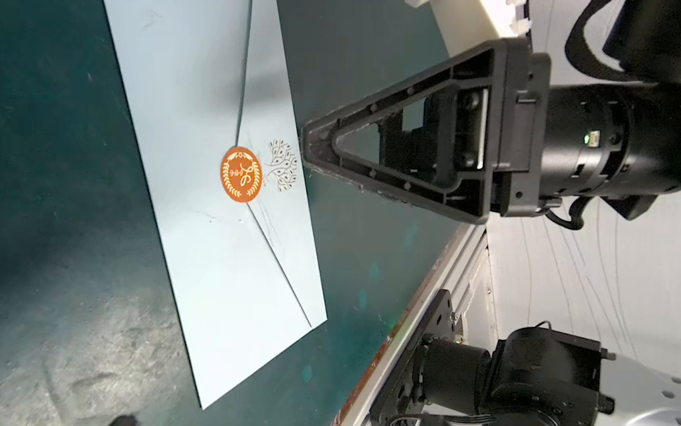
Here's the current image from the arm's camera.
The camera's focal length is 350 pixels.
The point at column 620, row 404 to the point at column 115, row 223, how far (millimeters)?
365
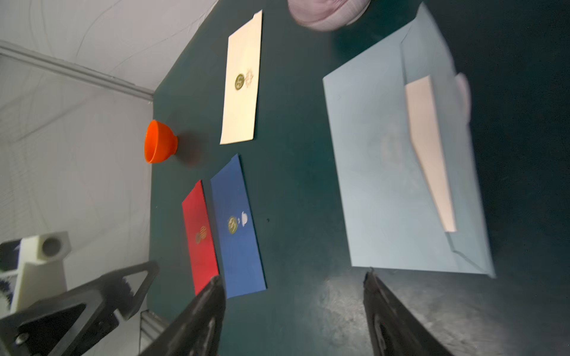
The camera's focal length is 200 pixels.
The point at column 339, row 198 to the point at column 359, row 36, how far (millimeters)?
180
